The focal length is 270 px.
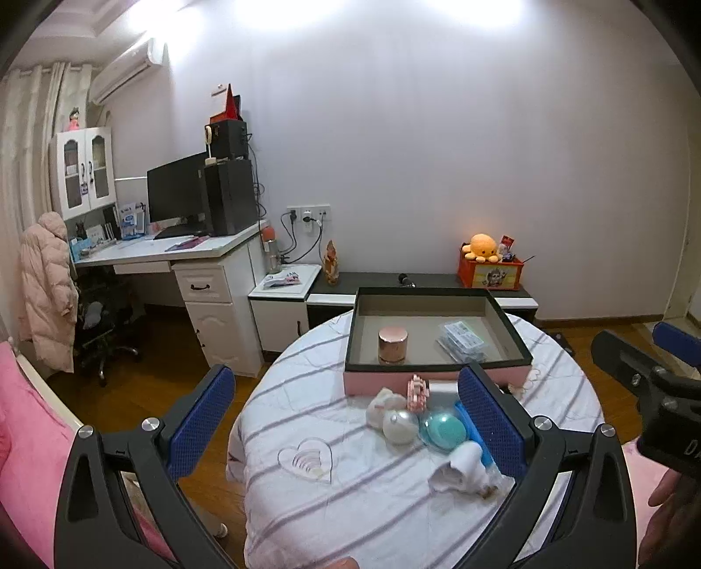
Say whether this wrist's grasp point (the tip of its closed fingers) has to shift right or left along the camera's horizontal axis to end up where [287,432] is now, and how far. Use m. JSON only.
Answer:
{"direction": "left", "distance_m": 0.072}

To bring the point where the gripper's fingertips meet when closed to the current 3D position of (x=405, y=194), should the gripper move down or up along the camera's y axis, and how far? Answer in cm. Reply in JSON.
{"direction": "up", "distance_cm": 53.2}

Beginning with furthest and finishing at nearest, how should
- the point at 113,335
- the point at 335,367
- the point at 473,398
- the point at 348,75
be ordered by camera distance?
the point at 113,335 > the point at 348,75 > the point at 335,367 > the point at 473,398

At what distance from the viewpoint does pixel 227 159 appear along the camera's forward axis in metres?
1.100

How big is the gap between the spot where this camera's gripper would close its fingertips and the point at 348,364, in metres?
0.229

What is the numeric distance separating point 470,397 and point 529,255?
5.584 feet

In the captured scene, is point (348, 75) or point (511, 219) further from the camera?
point (511, 219)

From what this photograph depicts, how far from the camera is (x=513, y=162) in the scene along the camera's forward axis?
46.15 inches

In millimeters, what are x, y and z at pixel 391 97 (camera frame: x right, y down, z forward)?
(249, -994, 1134)

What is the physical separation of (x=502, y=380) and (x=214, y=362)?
1421 millimetres

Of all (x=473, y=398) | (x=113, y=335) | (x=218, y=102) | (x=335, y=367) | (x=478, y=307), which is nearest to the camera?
(x=473, y=398)

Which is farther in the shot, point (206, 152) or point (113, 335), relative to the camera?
point (113, 335)

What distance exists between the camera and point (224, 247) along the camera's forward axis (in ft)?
3.548

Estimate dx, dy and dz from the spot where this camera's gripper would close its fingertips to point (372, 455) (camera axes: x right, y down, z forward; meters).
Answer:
(0.033, 0.163, 0.143)

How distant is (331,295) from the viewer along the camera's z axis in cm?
131.7

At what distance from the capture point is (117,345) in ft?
4.745

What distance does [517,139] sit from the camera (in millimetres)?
1108

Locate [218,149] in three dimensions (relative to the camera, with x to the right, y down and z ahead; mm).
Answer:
(-610, -674, 1083)

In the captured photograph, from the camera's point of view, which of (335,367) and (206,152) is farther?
(206,152)

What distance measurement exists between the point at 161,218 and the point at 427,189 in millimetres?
1619

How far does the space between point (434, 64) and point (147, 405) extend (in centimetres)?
242.7

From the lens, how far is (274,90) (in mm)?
1173

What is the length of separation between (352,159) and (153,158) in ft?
4.706

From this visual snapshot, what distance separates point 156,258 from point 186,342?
776 millimetres

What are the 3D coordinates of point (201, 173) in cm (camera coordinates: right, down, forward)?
(-68.5, -55.5, 108.6)

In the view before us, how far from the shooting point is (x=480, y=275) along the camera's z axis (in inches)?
49.61

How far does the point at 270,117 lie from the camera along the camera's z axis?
4.098 ft
